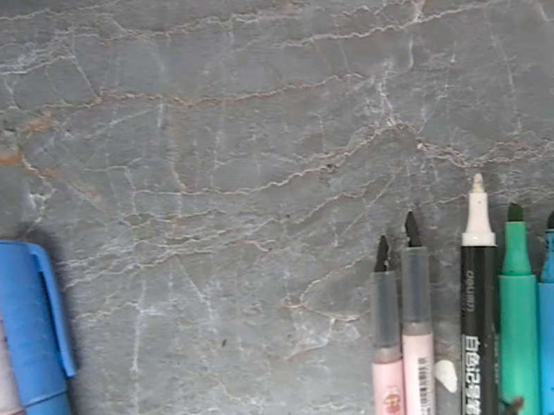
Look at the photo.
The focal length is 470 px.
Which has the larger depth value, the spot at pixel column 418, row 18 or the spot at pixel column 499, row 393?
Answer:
spot at pixel column 418, row 18
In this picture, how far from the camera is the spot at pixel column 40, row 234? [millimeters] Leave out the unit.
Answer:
229
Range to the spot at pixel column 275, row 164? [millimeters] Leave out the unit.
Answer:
205
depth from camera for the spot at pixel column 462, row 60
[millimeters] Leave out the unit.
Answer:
185
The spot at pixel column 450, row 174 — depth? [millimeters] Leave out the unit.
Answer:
183
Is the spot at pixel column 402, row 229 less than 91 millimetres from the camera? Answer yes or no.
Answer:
no
